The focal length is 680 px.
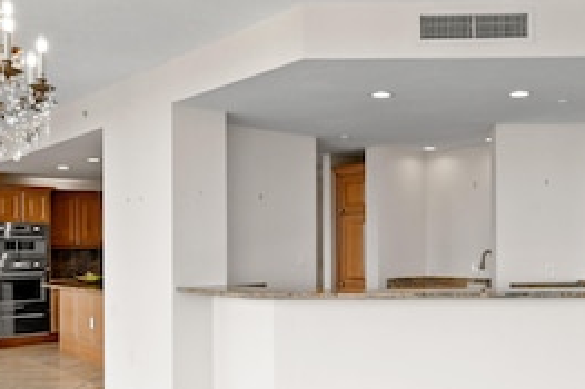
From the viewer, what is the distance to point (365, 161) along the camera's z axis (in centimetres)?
761

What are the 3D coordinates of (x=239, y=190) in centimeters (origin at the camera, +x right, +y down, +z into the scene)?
(-45, -2, 617)

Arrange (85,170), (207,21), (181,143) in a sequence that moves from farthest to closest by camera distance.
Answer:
(85,170) > (181,143) > (207,21)

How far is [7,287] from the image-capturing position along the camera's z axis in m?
10.0

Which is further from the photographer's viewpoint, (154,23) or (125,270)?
(125,270)

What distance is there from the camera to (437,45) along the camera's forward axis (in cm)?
397

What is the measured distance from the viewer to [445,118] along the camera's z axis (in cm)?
578

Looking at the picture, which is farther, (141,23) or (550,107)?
(550,107)

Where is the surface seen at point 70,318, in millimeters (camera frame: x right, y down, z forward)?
(-2853, 1652, 9060)

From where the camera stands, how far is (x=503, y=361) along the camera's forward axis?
14.6 feet

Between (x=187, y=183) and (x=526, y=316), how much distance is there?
265cm

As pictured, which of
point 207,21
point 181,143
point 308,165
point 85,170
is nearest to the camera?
point 207,21

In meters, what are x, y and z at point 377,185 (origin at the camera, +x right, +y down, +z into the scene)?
(0.97, -0.08, 7.62)

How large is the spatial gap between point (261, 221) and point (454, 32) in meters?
2.87

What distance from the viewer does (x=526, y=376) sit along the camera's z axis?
441 cm

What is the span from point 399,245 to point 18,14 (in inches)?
186

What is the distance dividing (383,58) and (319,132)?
2.43m

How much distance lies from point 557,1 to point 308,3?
1408 millimetres

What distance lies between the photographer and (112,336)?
594 cm

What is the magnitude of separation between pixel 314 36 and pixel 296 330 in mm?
1930

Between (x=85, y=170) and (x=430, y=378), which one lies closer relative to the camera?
(x=430, y=378)

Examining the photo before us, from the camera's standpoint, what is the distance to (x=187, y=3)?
13.4 ft

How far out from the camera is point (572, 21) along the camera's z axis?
3.87 m
